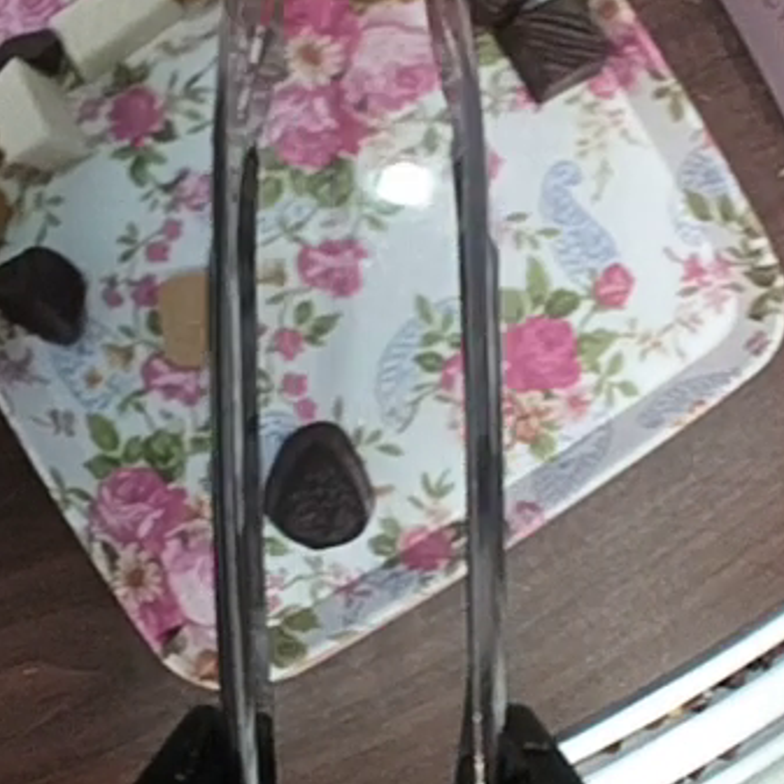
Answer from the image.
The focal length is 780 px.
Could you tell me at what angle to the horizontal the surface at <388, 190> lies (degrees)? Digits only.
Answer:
1
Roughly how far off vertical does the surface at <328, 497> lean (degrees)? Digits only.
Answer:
86
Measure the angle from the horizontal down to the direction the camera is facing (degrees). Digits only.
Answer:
83
